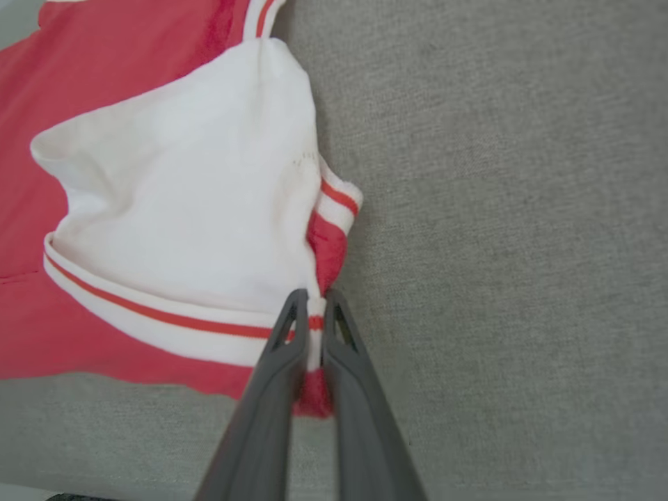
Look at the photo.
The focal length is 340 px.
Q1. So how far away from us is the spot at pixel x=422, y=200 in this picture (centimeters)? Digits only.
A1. 12

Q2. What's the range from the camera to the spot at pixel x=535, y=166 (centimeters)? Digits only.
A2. 12

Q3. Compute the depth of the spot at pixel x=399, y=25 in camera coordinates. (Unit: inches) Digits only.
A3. 6

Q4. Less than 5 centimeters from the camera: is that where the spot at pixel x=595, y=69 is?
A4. no

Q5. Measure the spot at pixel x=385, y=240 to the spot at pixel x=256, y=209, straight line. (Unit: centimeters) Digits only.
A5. 5

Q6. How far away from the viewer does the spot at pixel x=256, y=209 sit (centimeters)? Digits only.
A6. 12

